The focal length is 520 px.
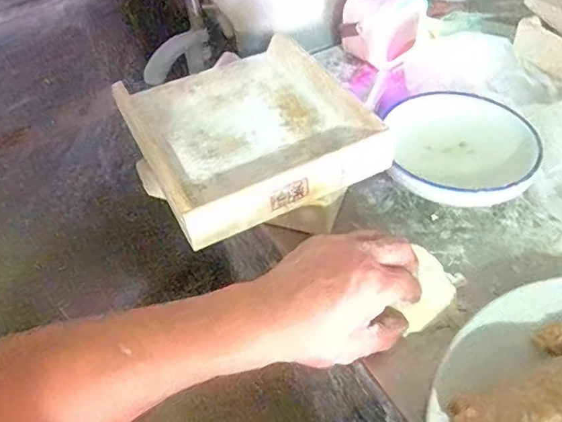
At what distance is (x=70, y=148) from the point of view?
90.2cm

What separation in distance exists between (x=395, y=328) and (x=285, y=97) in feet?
0.941

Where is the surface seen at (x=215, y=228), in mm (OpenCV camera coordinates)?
(-53, 15, 429)

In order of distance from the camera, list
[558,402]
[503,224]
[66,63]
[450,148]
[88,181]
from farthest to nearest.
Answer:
[88,181] > [66,63] > [450,148] > [503,224] > [558,402]

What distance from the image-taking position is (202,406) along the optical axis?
1.131 metres

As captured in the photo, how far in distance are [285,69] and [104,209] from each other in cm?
54.3

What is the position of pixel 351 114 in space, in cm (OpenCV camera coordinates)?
(7.0, -9.6, 51.5)

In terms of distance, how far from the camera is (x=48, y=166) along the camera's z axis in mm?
897

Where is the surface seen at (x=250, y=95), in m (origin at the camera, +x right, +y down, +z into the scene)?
(-0.034, -0.129, 0.582)

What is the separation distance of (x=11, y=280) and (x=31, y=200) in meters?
0.147

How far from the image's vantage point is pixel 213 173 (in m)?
0.498

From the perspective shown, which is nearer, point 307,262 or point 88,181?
point 307,262

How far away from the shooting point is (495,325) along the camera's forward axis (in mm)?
398

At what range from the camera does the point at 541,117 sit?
54.5 cm

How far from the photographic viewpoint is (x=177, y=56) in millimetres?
729

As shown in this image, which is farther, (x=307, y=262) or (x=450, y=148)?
(x=450, y=148)

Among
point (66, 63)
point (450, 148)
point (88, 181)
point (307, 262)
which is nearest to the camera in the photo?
point (307, 262)

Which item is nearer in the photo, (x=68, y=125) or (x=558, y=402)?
(x=558, y=402)

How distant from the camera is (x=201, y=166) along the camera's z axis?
0.507 meters

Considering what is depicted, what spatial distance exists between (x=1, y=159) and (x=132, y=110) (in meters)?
0.435

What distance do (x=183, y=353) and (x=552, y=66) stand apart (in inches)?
19.99

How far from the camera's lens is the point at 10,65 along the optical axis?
0.776 meters

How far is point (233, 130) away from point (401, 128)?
0.596ft
